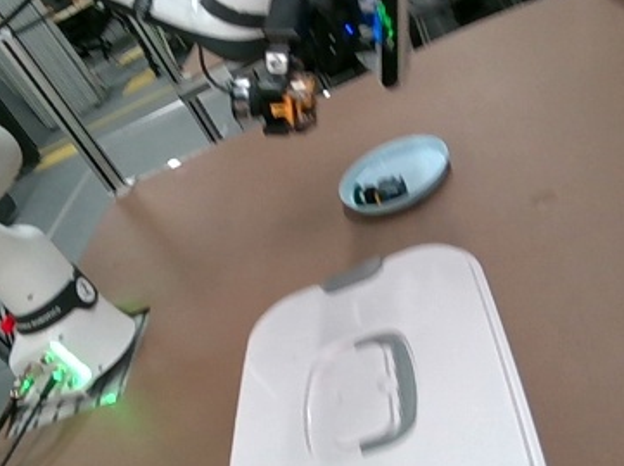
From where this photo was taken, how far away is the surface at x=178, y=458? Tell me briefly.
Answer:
Roughly 80.2 centimeters from the viewpoint.
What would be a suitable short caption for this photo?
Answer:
Robotic workspace on a brown table
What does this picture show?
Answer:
A brown table holds a white lid-like object with a grey handle and a light blue dish with small dark items in it, with white robot arm parts around them.
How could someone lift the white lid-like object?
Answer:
By its grey handle
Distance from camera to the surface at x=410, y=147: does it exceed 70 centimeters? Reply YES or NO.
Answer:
YES.
